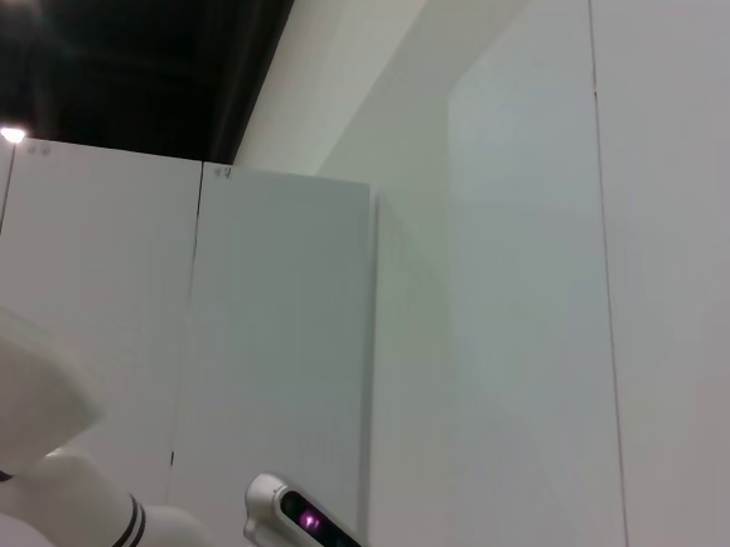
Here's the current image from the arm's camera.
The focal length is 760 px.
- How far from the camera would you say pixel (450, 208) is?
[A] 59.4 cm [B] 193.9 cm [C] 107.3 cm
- C
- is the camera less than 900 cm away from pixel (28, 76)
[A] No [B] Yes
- B
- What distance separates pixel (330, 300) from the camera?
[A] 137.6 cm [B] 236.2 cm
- A
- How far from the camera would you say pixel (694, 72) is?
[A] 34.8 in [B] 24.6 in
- B
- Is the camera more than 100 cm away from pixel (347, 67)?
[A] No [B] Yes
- B
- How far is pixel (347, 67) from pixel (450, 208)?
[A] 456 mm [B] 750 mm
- B
